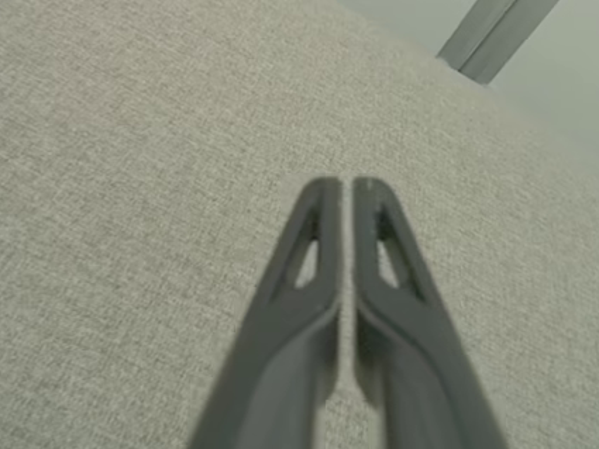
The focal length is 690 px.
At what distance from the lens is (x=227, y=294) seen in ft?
0.74

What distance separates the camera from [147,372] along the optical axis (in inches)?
7.86

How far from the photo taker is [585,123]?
0.80m

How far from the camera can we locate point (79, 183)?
23.0 centimetres

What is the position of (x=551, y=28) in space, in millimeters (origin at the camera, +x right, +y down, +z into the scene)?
(281, -217, 730)

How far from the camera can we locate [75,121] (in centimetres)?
24.6

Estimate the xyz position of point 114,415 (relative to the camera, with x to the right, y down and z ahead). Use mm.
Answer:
(-48, 50, 189)

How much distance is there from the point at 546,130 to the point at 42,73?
323 millimetres

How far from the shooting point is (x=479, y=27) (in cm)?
74.6

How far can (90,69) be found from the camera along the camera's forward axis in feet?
0.88

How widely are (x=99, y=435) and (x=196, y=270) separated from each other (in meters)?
0.06

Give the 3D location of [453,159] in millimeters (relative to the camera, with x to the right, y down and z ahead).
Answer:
(80, -34, 348)

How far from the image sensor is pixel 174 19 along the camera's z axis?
0.32 m

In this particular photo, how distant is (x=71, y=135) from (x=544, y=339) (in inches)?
7.98

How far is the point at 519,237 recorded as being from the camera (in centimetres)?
32.6
